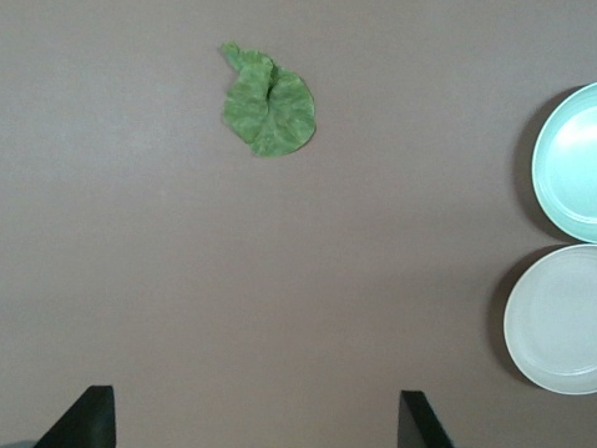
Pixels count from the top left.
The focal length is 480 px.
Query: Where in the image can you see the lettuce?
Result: (268, 105)
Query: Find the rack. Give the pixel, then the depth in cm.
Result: Can't see any rack
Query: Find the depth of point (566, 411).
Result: Roughly 65.4 cm
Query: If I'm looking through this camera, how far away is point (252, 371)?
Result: Roughly 64.2 cm
